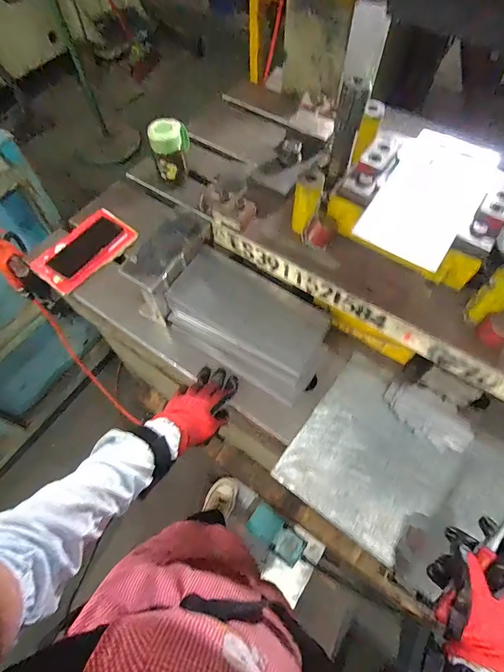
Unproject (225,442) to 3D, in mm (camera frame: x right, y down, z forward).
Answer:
(-96, 385, 1311)

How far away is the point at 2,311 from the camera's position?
110.9 cm

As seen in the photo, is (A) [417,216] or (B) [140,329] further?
(B) [140,329]

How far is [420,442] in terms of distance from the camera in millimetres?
565

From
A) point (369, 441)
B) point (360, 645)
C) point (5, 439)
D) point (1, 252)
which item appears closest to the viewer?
point (369, 441)

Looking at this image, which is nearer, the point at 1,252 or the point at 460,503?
the point at 460,503

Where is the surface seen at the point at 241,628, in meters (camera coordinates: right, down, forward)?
(-0.011, 0.301, 0.369)

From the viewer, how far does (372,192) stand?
53.4 cm

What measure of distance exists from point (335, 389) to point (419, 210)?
303mm

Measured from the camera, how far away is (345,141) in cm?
55.8

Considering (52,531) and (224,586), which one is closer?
(52,531)

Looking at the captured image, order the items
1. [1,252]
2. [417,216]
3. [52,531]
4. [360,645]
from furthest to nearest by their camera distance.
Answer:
1. [360,645]
2. [1,252]
3. [417,216]
4. [52,531]

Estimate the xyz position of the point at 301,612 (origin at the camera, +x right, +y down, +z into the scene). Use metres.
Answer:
(0.163, 0.908, 1.180)

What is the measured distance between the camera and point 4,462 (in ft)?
4.705

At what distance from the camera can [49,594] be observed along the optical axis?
1.039ft

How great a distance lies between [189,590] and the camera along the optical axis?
0.395 m

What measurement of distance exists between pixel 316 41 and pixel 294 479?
99.2 centimetres

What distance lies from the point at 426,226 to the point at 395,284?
0.086 m

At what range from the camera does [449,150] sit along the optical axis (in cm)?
57.5

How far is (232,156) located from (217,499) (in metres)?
1.087

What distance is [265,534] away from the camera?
1.136 meters

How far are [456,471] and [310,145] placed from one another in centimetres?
61.7

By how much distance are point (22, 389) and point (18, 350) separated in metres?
0.212
